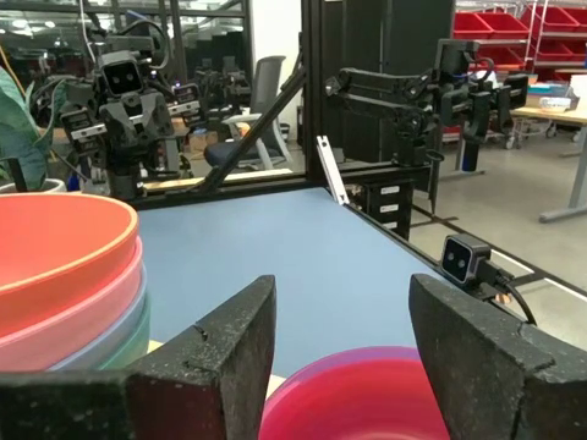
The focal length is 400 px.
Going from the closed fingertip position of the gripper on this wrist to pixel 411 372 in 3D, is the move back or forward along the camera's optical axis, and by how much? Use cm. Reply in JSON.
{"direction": "forward", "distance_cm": 6.6}

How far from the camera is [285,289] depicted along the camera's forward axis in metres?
0.471

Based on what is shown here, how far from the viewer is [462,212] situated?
9.705 ft

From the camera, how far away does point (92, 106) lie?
564 millimetres

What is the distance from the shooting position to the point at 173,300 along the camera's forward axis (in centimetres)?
45.6

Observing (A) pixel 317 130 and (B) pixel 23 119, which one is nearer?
(B) pixel 23 119

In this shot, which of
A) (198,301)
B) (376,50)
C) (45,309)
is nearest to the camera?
(45,309)

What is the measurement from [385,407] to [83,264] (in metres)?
0.147

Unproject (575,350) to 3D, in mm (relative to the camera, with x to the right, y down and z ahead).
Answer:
(47, 22, 63)

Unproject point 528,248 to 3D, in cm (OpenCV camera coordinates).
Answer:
(143.7, 17.5, 235.2)

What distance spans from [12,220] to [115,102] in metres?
0.341

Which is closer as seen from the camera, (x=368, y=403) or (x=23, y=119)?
(x=368, y=403)

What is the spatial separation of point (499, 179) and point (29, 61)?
4.433 m

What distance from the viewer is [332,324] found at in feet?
1.322

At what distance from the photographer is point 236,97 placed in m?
2.357

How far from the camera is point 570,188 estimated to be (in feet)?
11.186

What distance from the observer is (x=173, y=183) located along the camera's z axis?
81.5 centimetres

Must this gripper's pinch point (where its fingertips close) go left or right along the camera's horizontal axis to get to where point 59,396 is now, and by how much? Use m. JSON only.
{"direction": "left", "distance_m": 0.035}

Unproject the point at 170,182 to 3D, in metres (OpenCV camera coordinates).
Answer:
(-0.252, -0.077, 0.825)

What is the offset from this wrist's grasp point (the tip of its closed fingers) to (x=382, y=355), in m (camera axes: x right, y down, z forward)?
(0.027, 0.041, 0.069)

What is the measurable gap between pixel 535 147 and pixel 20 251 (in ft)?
19.079

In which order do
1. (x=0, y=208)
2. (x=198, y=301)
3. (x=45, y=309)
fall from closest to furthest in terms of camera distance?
(x=45, y=309), (x=0, y=208), (x=198, y=301)

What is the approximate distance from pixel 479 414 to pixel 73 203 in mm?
255

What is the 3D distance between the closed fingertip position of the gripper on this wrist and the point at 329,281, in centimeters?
37.8

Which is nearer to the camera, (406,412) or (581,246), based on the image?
(406,412)

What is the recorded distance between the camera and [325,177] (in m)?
0.833

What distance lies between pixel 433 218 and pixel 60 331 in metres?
2.922
